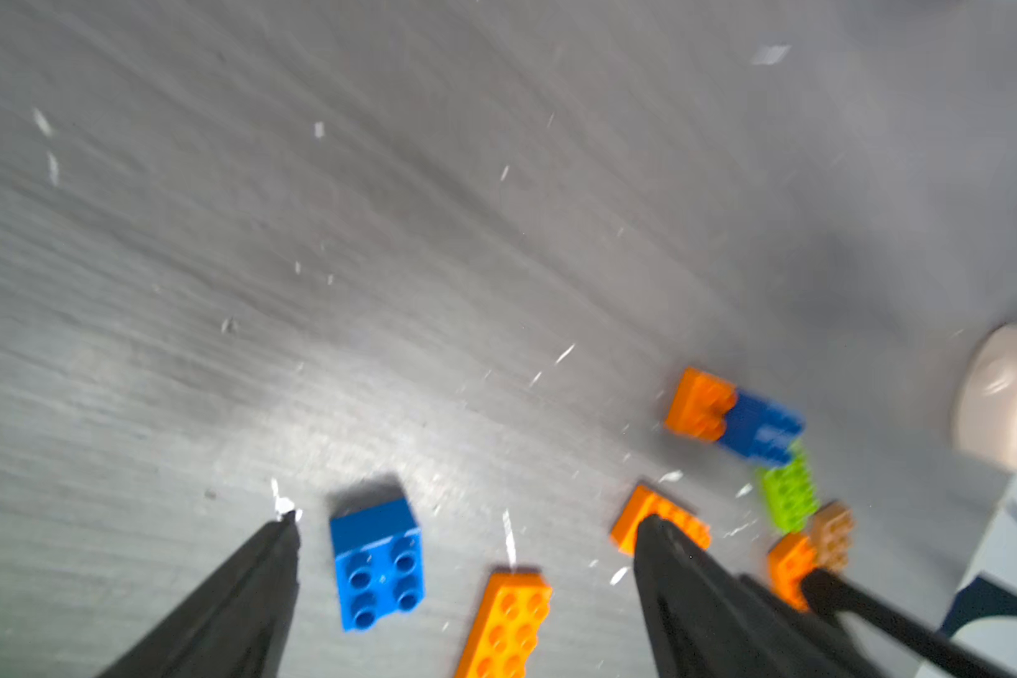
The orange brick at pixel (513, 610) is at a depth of 19 cm.
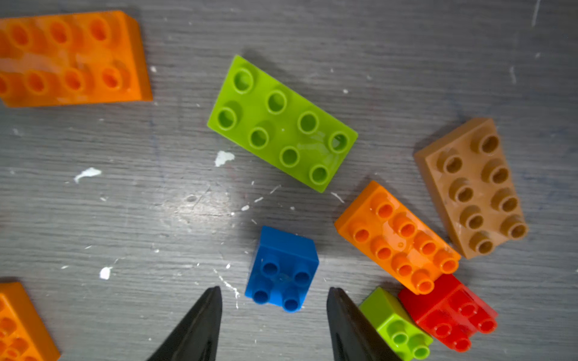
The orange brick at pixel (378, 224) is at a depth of 10 cm.
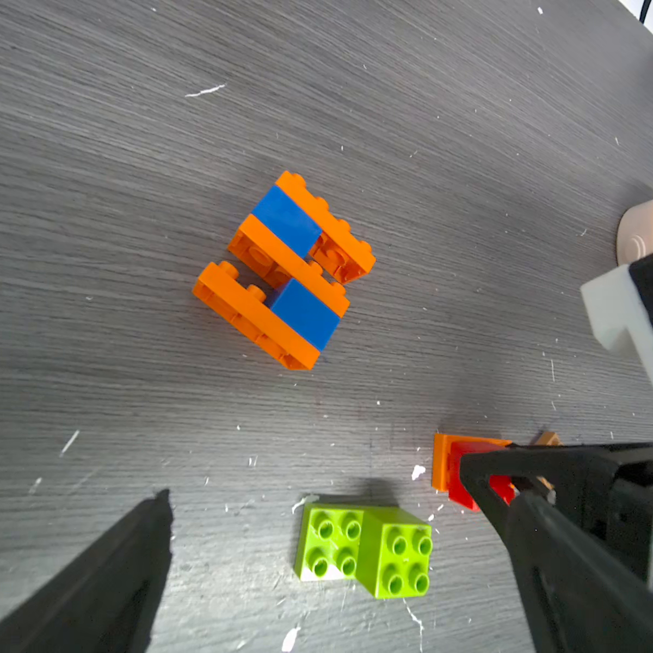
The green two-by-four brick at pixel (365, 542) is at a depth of 19 cm.
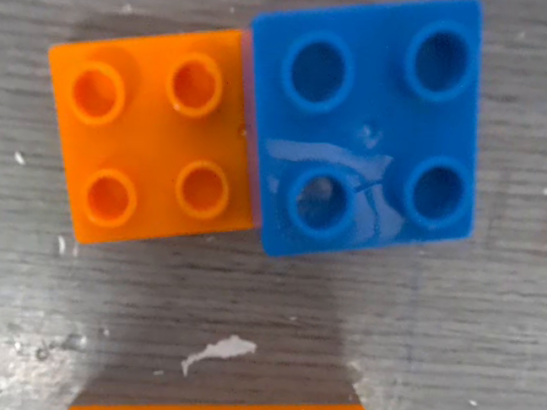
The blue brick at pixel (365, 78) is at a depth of 7 cm.
